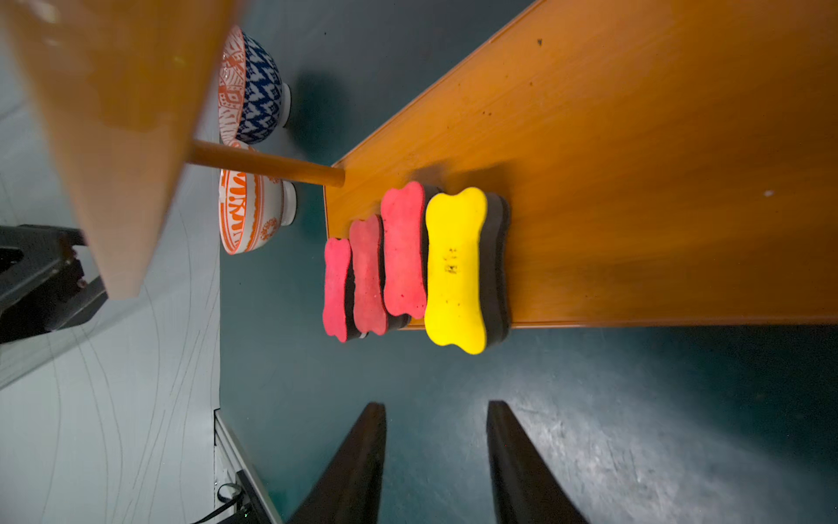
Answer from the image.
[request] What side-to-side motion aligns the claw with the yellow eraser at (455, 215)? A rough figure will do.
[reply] 0.01 m right
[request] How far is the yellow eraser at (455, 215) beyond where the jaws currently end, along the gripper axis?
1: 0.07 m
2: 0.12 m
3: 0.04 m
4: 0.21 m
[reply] 1
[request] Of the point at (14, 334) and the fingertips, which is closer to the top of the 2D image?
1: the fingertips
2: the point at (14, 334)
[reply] 2
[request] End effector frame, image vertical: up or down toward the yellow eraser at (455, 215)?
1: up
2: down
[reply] 1
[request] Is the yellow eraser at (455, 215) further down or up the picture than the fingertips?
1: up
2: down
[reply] 1
